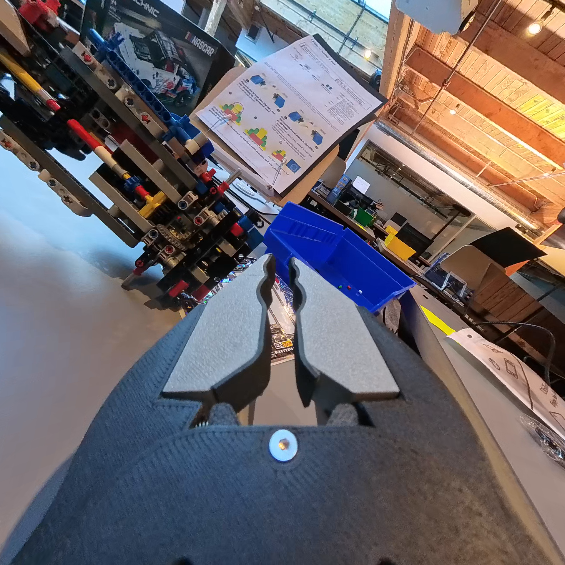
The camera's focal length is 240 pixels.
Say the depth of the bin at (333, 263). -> about 62.1 cm
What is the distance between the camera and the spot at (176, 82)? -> about 62.9 cm
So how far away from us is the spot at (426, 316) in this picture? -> about 40.4 cm
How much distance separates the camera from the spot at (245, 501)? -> about 4.2 cm
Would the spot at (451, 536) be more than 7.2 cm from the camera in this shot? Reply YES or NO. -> NO
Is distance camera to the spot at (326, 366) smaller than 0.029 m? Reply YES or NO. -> NO
